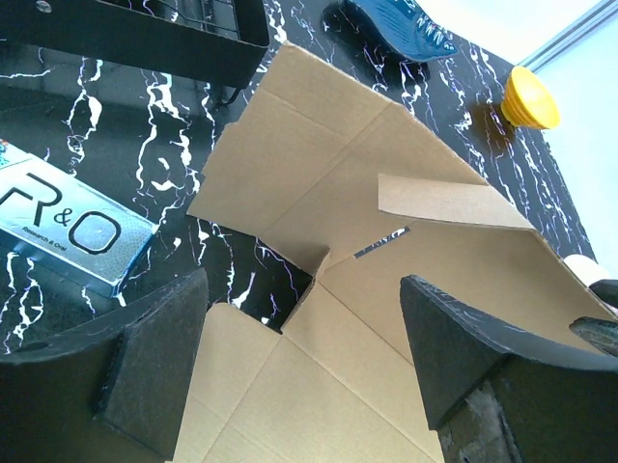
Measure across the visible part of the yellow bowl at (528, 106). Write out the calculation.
Physical span: about 10.3 cm
Opposite edges: (508, 81), (547, 129)
Span in the image = sqrt((547 - 508)^2 + (129 - 81)^2) = 62 px
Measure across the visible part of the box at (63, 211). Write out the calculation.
Physical span: about 5.3 cm
Opposite edges: (35, 261), (80, 182)
Span in the image = sqrt((80 - 35)^2 + (261 - 182)^2) = 91 px
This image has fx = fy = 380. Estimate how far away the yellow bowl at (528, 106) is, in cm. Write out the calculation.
Depth = focal length * physical span / span in the image = 380 * 10.3 / 62 = 63.1 cm
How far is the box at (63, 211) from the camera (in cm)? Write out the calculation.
Depth = focal length * physical span / span in the image = 380 * 5.3 / 91 = 22.1 cm
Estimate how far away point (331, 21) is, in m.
0.497
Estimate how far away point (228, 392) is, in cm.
26.1
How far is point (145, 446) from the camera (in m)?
0.094
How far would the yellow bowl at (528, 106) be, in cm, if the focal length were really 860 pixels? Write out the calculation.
Depth = focal length * physical span / span in the image = 860 * 10.3 / 62 = 142.9 cm
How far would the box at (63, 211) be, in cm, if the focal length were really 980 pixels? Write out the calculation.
Depth = focal length * physical span / span in the image = 980 * 5.3 / 91 = 57.1 cm
